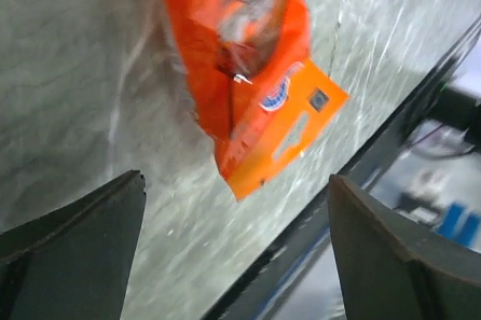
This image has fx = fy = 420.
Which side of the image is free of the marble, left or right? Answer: Right
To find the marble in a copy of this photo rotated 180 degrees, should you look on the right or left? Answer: Right
